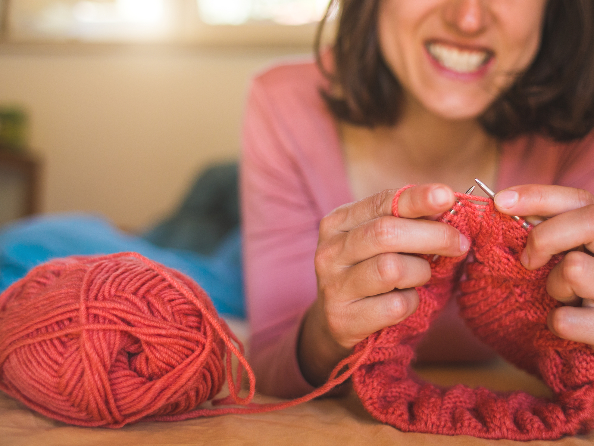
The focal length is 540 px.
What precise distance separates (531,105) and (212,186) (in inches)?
56.5

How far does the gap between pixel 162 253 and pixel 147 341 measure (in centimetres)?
98

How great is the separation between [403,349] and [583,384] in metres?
0.16

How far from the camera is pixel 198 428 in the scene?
463mm

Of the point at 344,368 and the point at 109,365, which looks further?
the point at 344,368

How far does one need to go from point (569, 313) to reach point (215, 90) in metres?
2.21

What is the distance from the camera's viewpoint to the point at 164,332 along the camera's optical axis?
45cm

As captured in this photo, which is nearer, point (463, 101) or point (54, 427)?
point (54, 427)

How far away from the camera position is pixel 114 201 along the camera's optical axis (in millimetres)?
2552

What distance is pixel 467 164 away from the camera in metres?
0.86

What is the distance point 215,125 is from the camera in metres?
2.49

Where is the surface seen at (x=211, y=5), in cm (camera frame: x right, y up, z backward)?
(-38, 97, -240)

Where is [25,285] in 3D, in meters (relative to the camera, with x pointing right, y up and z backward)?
(-0.25, -0.06, -0.51)

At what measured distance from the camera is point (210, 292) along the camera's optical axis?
1.22 meters

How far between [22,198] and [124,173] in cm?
54

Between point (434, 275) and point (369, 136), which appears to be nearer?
point (434, 275)

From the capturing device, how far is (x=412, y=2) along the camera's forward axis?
2.27ft

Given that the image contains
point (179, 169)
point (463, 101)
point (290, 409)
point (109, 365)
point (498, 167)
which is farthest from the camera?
point (179, 169)

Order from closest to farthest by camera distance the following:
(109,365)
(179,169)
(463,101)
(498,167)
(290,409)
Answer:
(109,365)
(290,409)
(463,101)
(498,167)
(179,169)

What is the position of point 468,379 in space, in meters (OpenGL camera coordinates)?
(0.23, -0.21, -0.73)

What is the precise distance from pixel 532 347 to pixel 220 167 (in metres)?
1.68

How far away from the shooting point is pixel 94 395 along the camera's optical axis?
0.44 meters

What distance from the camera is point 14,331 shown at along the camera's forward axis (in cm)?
47
